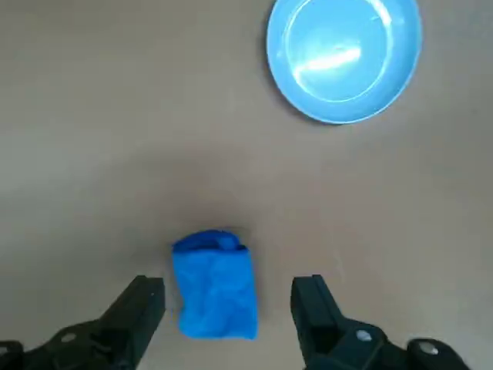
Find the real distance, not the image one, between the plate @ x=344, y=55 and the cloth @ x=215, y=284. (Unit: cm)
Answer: around 35.4 cm
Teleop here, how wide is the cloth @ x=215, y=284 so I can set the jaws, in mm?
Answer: around 106 mm
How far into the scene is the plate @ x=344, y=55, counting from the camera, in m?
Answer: around 0.392 m
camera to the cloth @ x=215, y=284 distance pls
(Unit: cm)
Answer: around 41.0 cm
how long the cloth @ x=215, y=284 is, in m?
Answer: around 0.162 m
